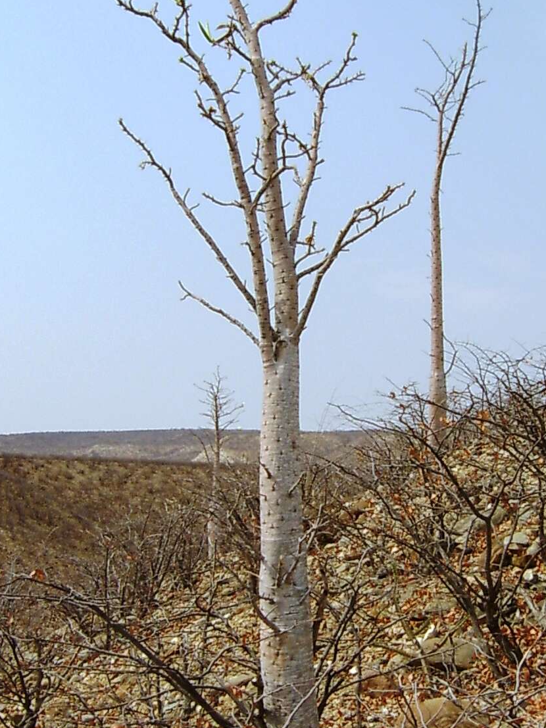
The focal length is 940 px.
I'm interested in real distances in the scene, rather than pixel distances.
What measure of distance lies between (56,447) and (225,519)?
238 ft

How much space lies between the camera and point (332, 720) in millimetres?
5631

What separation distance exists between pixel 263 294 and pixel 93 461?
37.5 m

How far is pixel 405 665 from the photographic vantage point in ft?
16.7

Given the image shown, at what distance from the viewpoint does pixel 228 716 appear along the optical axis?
6249mm

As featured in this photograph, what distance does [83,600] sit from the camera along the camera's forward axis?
3.66 meters

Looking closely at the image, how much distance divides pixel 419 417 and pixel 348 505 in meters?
2.91

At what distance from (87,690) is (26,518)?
1070 inches

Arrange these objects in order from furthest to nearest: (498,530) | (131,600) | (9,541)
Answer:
(9,541) → (131,600) → (498,530)

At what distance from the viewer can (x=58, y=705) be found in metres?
8.09

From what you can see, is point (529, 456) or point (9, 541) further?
point (9, 541)

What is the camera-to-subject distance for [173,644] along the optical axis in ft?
27.1

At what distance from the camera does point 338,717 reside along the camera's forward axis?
5.64m

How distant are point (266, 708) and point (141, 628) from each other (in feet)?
2.53

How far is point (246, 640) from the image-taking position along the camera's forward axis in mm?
7403

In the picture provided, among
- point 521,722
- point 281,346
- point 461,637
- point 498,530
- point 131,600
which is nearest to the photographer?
point 521,722

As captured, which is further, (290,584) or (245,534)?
(245,534)

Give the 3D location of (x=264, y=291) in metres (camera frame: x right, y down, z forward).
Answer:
(-0.04, -0.37, 4.81)

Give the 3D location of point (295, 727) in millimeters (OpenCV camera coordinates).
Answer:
(113, 1763, 4551)

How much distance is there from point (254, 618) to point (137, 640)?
4971mm

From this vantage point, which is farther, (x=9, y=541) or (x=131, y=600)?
(x=9, y=541)

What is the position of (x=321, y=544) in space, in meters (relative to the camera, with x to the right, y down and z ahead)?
(0.48, 1.77, 9.15)

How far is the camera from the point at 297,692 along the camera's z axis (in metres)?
4.46
